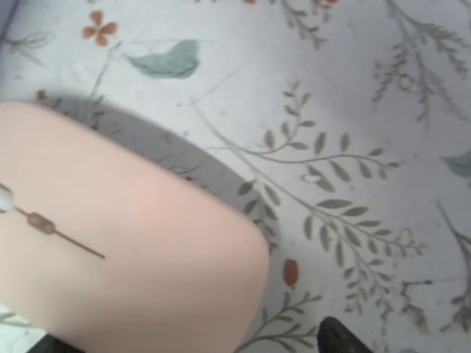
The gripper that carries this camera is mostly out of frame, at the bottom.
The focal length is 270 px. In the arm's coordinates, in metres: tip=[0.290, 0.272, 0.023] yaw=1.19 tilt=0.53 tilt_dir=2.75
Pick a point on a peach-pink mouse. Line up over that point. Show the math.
Peach-pink mouse: pixel (96, 242)
Going straight down, the gripper lands at: (202, 335)
Error right in the picture ≈ -0.033 m
Error up in the picture ≈ 0.033 m
Picture right, in the arm's axes = (cos(yaw), sin(yaw)) = (cos(1.19), sin(1.19)) = (0.372, 0.928)
Picture up, in the arm's axes = (-sin(yaw), cos(yaw)) = (-0.928, 0.372)
Move = error right × picture right + error up × picture up = -0.033 × (0.372, 0.928) + 0.033 × (-0.928, 0.372) = (-0.043, -0.018) m
Goal = tip + move = (0.290, 0.272) + (-0.043, -0.018) = (0.247, 0.254) m
Distance to move = √((-0.043)² + (-0.018)²) = 0.047 m
Lined up before moving (within 0.02 m)? 0.047 ≥ 0.02, so no
